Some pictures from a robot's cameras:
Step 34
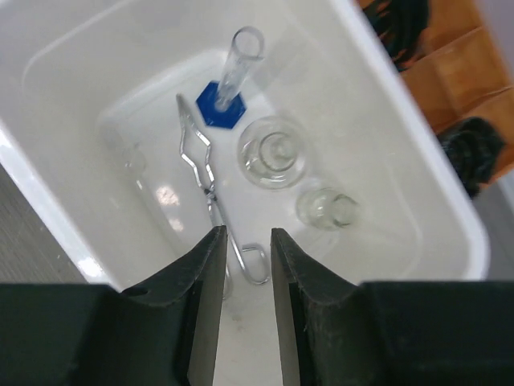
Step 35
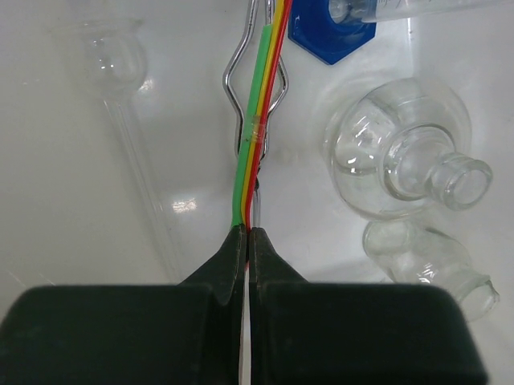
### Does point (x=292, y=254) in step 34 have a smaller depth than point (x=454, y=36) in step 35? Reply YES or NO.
YES.

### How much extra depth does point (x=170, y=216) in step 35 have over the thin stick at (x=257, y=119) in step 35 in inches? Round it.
Roughly 3 inches.

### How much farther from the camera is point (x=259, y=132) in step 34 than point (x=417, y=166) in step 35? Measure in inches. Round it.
7 inches.

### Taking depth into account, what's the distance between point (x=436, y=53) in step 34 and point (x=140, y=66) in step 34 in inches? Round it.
Roughly 14 inches.

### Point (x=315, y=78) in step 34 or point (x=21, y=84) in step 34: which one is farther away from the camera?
Point (x=315, y=78) in step 34.

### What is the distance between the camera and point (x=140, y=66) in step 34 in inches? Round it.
Roughly 12 inches.

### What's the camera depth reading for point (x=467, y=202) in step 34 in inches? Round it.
Roughly 9 inches.

